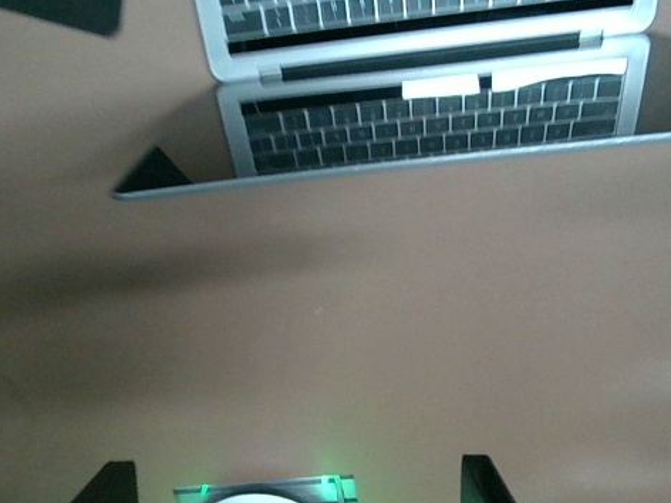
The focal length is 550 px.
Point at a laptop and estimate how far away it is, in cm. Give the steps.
Pixel: (376, 41)
Edges: (205, 46), (647, 46)
Span in pixels = 647 - 205 = 442 px
Actual span: about 30.5 cm
Distance from the camera = focal length * actual span / span in pixels = 550 * 30.5 / 442 = 38.0 cm
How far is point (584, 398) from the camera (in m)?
0.53
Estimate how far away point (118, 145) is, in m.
0.41
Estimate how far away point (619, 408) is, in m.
0.53
